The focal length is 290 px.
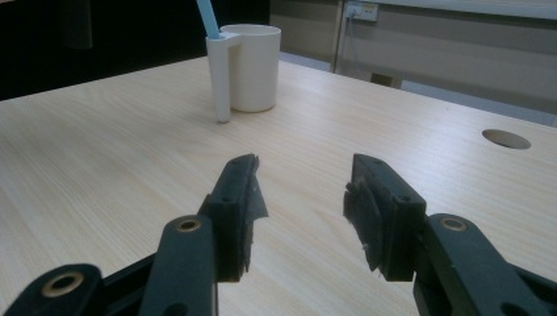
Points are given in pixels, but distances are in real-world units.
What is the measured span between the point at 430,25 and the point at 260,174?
4.950 ft

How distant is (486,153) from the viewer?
31.0 centimetres

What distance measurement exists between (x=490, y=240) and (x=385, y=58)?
5.231ft

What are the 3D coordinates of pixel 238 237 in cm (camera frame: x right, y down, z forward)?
(-1.0, 2.1, 7.5)

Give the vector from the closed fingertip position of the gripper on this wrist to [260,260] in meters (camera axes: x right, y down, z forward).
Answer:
(-0.020, 0.060, 0.074)

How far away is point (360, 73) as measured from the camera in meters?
1.730

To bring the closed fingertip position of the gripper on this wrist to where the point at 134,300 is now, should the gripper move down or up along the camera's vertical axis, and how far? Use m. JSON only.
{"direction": "down", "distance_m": 0.024}

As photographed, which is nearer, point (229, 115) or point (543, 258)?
point (543, 258)

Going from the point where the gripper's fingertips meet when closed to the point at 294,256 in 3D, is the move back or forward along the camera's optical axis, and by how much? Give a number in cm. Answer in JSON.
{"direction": "forward", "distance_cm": 7.8}

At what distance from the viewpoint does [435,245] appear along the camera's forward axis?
0.208 ft

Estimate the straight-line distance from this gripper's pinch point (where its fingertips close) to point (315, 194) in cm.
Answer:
13.6

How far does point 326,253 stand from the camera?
0.633 ft

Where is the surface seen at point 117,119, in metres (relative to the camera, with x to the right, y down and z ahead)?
(-0.197, -0.048, 0.350)

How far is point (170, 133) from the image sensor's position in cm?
32.5

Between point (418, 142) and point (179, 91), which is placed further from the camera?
point (179, 91)

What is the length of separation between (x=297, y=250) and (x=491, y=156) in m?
0.252

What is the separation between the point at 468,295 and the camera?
0.049 m

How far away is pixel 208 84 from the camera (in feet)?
1.512

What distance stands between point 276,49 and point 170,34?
75.7cm

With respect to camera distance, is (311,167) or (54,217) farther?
(311,167)

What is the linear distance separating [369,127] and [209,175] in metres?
0.206

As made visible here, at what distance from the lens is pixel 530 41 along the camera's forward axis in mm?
1188

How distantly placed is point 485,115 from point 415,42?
126.8 cm

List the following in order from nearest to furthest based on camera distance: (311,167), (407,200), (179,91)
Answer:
(407,200) → (311,167) → (179,91)

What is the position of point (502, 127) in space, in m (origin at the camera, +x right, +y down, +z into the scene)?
(0.293, -0.040, 0.370)

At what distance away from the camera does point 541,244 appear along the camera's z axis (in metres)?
0.205

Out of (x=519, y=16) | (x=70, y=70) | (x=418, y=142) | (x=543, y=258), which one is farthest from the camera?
(x=519, y=16)
